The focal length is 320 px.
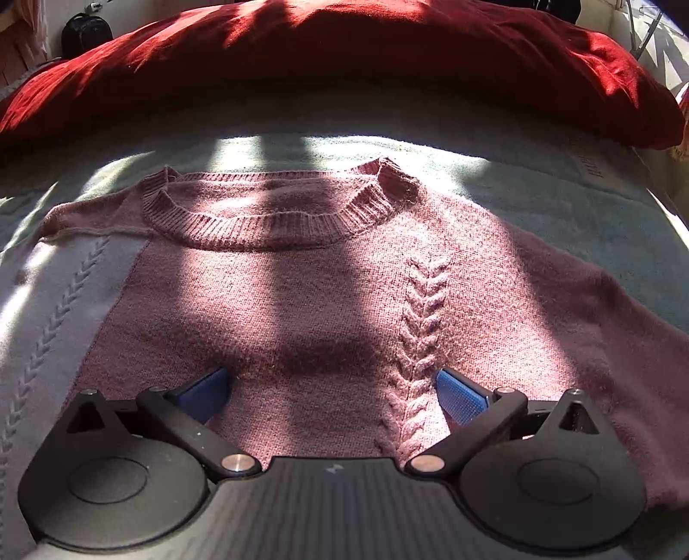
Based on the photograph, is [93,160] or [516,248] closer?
[516,248]

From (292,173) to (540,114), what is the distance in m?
0.378

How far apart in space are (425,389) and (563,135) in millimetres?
404

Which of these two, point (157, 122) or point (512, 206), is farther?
point (157, 122)

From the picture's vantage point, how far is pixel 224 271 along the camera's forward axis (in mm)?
176

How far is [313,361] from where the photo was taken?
141 millimetres

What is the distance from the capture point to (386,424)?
4.85 inches

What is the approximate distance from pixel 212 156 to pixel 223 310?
19.2 cm

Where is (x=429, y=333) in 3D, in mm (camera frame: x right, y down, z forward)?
(45, 18, 147)

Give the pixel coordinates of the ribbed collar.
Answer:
[275,228]

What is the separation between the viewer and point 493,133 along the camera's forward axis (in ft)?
0.943

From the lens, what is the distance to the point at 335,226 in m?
0.187

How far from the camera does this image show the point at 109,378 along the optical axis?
13.7 centimetres

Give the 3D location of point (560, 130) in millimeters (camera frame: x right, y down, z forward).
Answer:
(310, -226, 313)

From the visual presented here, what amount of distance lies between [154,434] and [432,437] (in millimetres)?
103

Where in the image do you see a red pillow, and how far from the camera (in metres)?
[344,64], 0.325 metres

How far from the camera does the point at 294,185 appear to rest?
21.6 centimetres

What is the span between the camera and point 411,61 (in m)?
0.311

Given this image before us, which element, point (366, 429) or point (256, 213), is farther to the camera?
point (256, 213)
